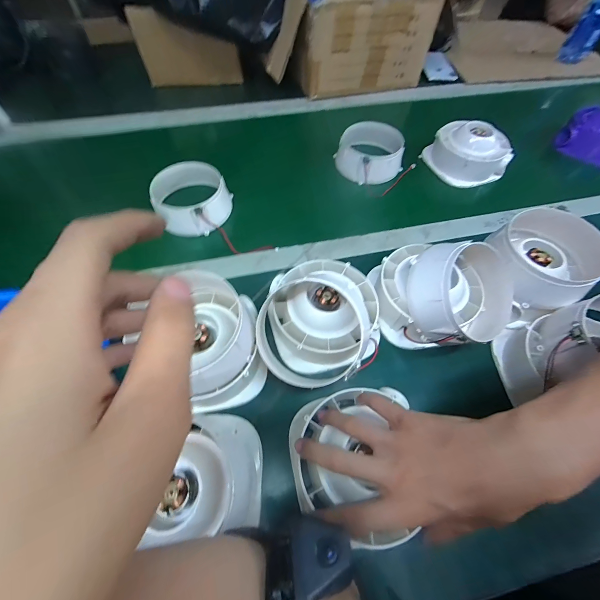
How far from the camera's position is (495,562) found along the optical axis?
0.884 feet

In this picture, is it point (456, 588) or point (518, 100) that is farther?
point (518, 100)

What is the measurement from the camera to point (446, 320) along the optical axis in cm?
31.3

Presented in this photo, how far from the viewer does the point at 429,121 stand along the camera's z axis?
0.80 metres

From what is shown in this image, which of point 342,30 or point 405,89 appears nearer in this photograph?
point 342,30

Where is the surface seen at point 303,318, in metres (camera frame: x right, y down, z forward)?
(0.004, 0.021, 0.339)

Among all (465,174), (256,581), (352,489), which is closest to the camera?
(256,581)

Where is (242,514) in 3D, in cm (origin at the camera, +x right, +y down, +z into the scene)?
(-5.4, 20.2, 27.1)

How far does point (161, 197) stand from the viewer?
0.46 meters

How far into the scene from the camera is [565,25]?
0.86 meters

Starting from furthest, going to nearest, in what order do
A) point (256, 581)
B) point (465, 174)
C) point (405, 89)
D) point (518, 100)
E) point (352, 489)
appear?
point (518, 100) > point (405, 89) > point (465, 174) > point (352, 489) > point (256, 581)

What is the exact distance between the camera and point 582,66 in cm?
78.7

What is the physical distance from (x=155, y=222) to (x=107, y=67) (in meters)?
0.84

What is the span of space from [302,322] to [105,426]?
0.26m

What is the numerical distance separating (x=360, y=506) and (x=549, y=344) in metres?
0.28

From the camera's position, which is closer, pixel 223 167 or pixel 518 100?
pixel 223 167

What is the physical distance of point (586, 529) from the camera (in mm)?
275

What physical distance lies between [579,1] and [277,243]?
112.0 cm

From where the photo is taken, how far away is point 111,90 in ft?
2.22

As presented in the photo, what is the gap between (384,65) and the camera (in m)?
0.65

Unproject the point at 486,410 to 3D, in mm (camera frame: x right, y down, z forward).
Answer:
(232, 137, 357)

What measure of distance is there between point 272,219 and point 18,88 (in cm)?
64.9

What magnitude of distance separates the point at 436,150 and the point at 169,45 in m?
0.62
